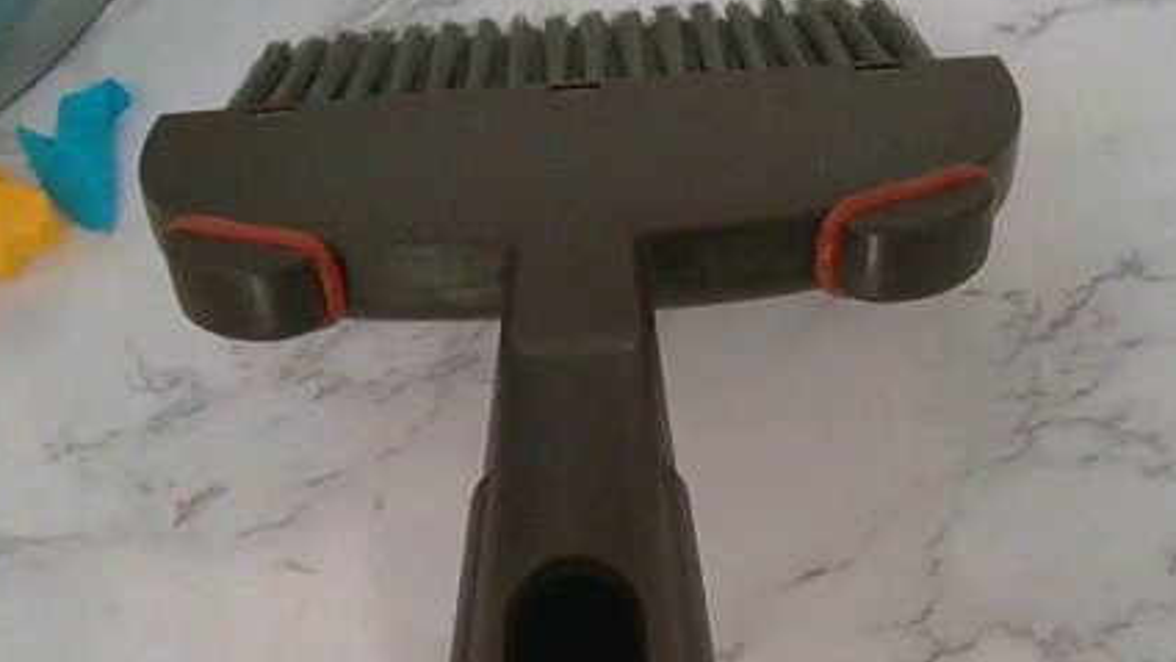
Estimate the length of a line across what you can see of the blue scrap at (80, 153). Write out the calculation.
Actual size: about 2.7 cm
Edge pixels: (21, 145), (117, 158)
Size in pixels = sqrt((117 - 21)^2 + (158 - 145)^2) = 97 px
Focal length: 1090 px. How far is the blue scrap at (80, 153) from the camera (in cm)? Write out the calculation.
Depth = focal length * actual size / size in pixels = 1090 * 2.7 / 97 = 30.3 cm
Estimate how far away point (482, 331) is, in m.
0.260
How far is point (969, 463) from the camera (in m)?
0.216
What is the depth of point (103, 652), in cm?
25.4
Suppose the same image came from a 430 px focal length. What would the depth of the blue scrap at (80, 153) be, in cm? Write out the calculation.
Depth = focal length * actual size / size in pixels = 430 * 2.7 / 97 = 12.0 cm
